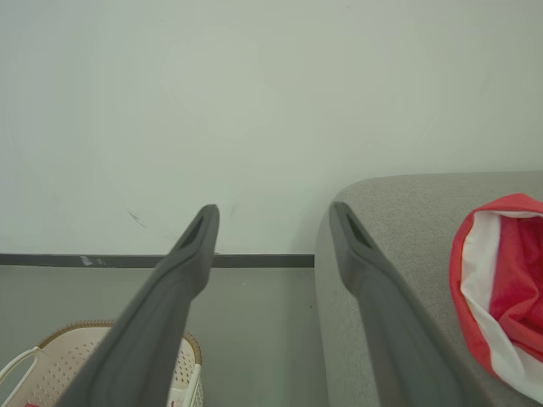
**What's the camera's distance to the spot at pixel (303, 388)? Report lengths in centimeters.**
51.2cm

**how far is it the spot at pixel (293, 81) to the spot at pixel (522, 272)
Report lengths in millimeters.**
429mm

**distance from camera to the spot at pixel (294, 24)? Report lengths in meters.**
0.454m

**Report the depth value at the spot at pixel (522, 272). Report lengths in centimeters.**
20.1cm

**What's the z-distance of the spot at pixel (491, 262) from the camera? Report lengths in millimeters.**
211mm

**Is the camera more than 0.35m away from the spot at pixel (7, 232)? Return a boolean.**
true

